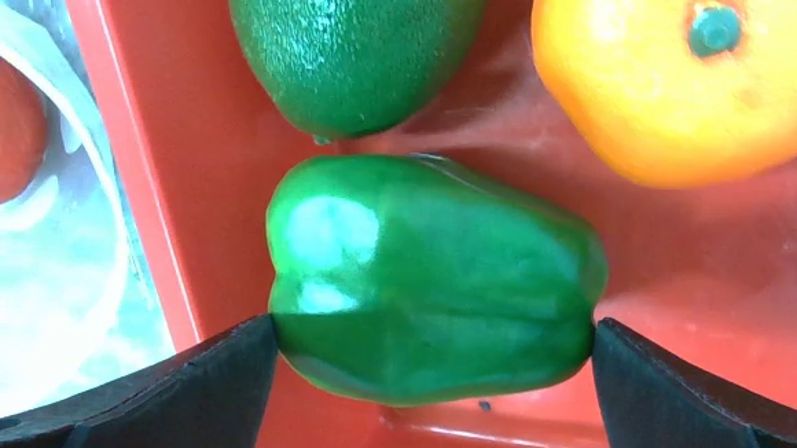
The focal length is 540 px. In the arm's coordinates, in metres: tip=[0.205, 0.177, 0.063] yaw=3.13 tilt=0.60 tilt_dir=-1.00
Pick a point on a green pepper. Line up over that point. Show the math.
Green pepper: at (432, 283)
Going straight down, the gripper lands at: (431, 330)
Gap right in the picture ≈ 0.007 m
Gap up in the picture ≈ 0.021 m
Picture right, in the arm's axes = (cos(yaw), sin(yaw)) = (cos(3.13), sin(3.13)) = (-1.000, 0.012)
Picture up, in the arm's axes = (-sin(yaw), cos(yaw)) = (-0.012, -1.000)
Move = gap right × picture right + gap up × picture up = 0.007 × (-1.000, 0.012) + 0.021 × (-0.012, -1.000) = (-0.007, -0.021) m
Goal = tip + move = (0.205, 0.177) + (-0.007, -0.021) = (0.198, 0.156) m
Distance to move = √((-0.007)² + (-0.021)²) = 0.022 m
Lined up already (within 0.02 m)? 0.022 ≥ 0.02, so no
